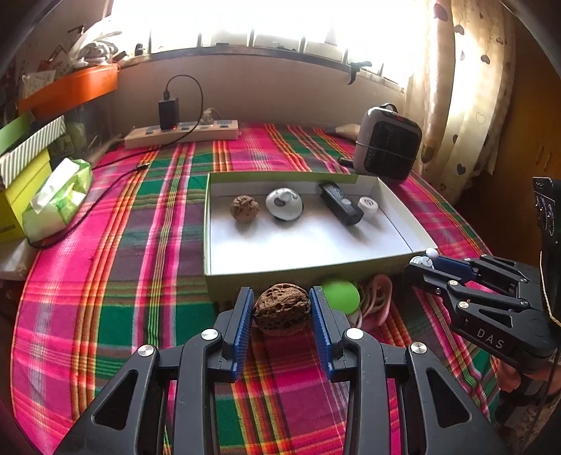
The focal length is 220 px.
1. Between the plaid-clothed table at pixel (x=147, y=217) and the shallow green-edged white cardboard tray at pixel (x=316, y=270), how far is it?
198 millimeters
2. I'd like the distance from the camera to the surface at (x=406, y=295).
Its depth is about 192 millimeters.
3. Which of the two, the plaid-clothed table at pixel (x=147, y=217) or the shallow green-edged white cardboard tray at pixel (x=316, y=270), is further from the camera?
The plaid-clothed table is further away.
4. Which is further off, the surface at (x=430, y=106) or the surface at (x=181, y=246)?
The farther one is the surface at (x=430, y=106).
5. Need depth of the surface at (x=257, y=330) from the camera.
The camera is 152 millimeters from the surface at (x=257, y=330).
